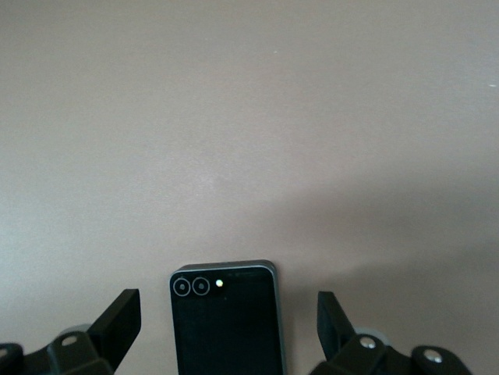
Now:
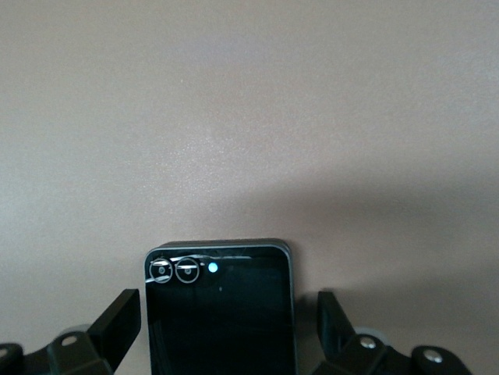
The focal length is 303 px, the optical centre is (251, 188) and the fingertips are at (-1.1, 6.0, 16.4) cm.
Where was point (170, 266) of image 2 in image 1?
[188, 284]
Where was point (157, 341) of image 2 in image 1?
[182, 347]
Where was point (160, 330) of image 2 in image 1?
[183, 338]
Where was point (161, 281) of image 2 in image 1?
[182, 295]
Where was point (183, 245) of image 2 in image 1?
[197, 267]
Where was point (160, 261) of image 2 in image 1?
[180, 280]
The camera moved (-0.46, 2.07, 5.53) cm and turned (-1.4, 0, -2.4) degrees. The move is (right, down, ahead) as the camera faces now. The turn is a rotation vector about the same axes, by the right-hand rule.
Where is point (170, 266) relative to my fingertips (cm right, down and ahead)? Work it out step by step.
In image 1: (188, 284)
Lens distortion: small
Corrected for the turn = (188, 284) rotated by (1.4, 0, 2.4) degrees = (185, 273)
Disparity in x = 185 − 170 = 15 px
Pixels from centre = 185 − 251 = -66 px
Depth = (focal length × move right − pixels from centre × move ahead) / disparity = (303 × (-0.46) − (-66) × 5.53) / 15 = (-139.38 − (-364.98)) / 15 = 225.6 / 15 = 15.0 cm
Right of the camera = (x − centre x) × depth / focal length = (170 − 251) × 15.0 / 303 = -4.0 cm
Down from the camera = (y − centre y) × depth / focal length = (266 − 188) × 15.0 / 303 = 3.9 cm
From the fingertips = (right, down, depth) − fingertips = (-4.0, 3.9, 15.0) − (-1.1, 6.0, 16.4) = (-2.9, -2.1, -1.4) cm
Would closing now pinch that exact spot? no
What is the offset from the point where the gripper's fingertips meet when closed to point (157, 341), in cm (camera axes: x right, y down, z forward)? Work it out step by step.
In image 1: (182, 347)
Lens distortion: small
Corrected for the turn = (182, 347) rotated by (1.4, 0, 2.4) degrees = (176, 335)
Disparity in x = 176 − 157 = 19 px
Pixels from centre = 176 − 251 = -75 px
Depth = (focal length × move right − pixels from centre × move ahead) / disparity = (303 × (-0.46) − (-75) × 5.53) / 19 = (-139.38 − (-414.75)) / 19 = 275.37 / 19 = 14.5 cm
Right of the camera = (x − centre x) × depth / focal length = (157 − 251) × 14.5 / 303 = -4.5 cm
Down from the camera = (y − centre y) × depth / focal length = (341 − 188) × 14.5 / 303 = 7.3 cm
From the fingertips = (right, down, depth) − fingertips = (-4.5, 7.3, 14.5) − (-1.1, 6.0, 16.4) = (-3.4, 1.3, -1.9) cm
Would closing now pinch that exact spot? maybe
